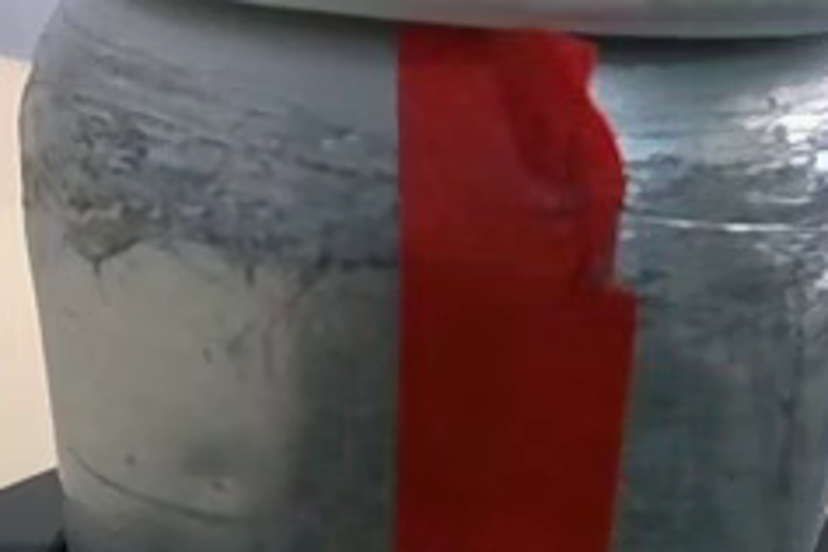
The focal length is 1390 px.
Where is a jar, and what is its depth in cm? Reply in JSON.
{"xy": [462, 525], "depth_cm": 6.2}
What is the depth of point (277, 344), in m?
0.061
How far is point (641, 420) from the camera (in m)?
0.061
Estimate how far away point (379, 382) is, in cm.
6.0
